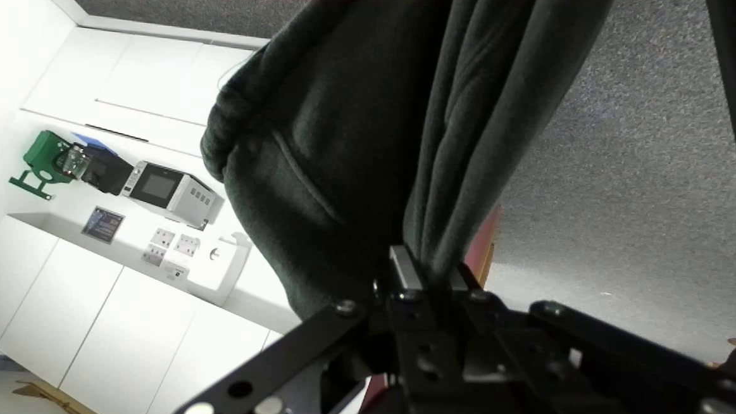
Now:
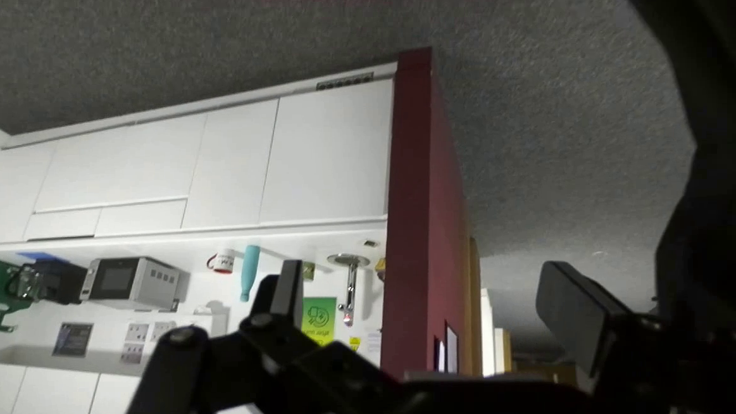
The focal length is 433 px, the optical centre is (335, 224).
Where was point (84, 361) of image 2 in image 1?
[109, 248]
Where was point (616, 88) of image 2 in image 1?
[689, 156]
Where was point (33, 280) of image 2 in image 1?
[79, 160]
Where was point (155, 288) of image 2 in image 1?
[191, 205]
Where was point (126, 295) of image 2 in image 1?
[164, 205]
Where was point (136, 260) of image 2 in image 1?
[180, 175]
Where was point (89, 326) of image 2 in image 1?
[120, 218]
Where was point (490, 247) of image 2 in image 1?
[505, 256]
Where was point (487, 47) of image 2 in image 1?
[579, 79]
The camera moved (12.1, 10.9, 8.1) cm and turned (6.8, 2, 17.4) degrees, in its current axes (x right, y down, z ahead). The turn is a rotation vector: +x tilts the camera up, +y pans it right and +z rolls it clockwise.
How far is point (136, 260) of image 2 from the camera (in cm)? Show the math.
In image 1: (180, 175)
Lens distortion: small
With the camera's turn undone = (180, 175) rotated by (-6.8, -2, -17.4) degrees = (163, 277)
Disparity in x = 163 - 136 = 27 px
Pixels from centre = 163 - 335 = -172 px
Depth = (focal length * move right - pixels from centre * move ahead) / disparity = (433 * 12.1 - (-172) * 8.1) / 27 = (5239.3 - (-1393.2)) / 27 = 6632.5 / 27 = 245.6 cm
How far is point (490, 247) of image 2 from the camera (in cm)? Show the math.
In image 1: (505, 256)
Lens distortion: small
With the camera's turn undone = (505, 256) rotated by (-6.8, -2, -17.4) degrees = (499, 257)
Disparity in y = 257 - 247 = 10 px
Pixels from centre = 257 - 224 = 33 px
Depth = (focal length * move down - pixels from centre * move ahead) / disparity = (433 * 10.9 - 33 * 8.1) / 10 = (4719.7 - 267.3) / 10 = 4452.4 / 10 = 445.2 cm
